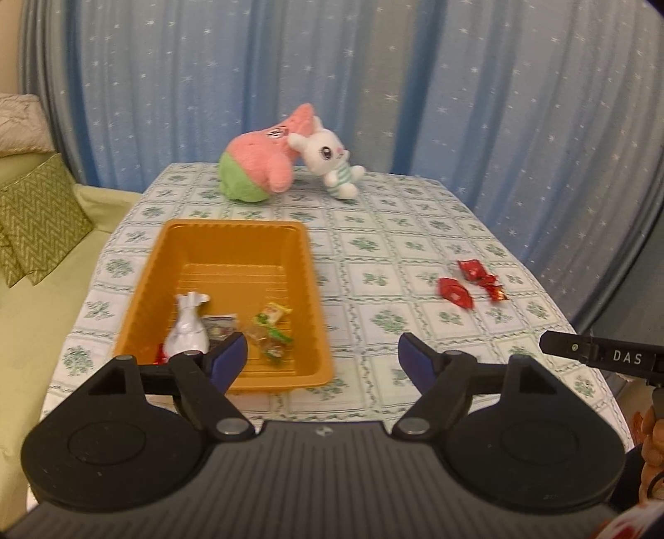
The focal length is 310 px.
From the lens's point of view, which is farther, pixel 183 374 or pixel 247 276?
pixel 247 276

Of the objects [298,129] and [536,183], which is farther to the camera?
[536,183]

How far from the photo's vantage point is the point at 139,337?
0.279 m

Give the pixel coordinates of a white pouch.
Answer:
(187, 327)

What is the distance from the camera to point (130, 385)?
0.231 ft

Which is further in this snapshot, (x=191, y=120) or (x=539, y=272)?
(x=539, y=272)

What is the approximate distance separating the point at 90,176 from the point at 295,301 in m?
1.271

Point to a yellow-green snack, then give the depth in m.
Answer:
(272, 331), 0.352 m

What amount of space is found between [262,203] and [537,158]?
87.4cm

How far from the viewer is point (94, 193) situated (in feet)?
3.112

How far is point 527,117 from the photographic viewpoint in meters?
0.742

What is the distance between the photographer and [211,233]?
43.6 centimetres

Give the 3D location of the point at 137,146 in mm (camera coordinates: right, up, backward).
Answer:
(-715, 444, -976)

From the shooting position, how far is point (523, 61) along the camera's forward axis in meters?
0.646

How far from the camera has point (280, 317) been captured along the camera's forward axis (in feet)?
1.256

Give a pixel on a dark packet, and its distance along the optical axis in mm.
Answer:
(218,327), 339 mm

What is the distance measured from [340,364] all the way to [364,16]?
0.867 meters

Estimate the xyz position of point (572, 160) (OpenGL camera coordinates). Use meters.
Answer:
(0.897, 0.368, -0.803)

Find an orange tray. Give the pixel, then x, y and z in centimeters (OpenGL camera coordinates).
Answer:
(232, 241), at (-13.6, 3.2, -44.7)

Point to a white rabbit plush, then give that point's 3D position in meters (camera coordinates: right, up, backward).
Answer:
(332, 163), at (0.017, 0.203, -0.619)

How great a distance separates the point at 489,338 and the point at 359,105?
2.284 ft

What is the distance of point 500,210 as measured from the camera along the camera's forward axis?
37.70 inches
